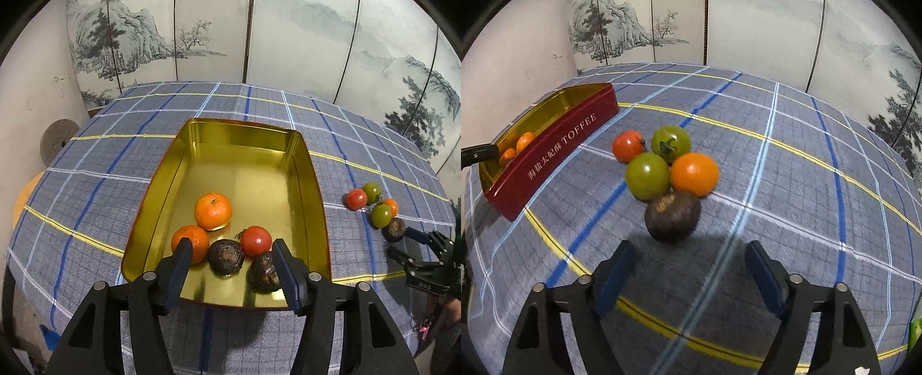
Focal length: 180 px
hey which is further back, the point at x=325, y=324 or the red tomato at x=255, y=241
The red tomato at x=255, y=241, it's more distant.

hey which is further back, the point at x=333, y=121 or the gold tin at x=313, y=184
The point at x=333, y=121, it's more distant.

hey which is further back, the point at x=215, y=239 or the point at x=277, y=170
The point at x=277, y=170, it's more distant.

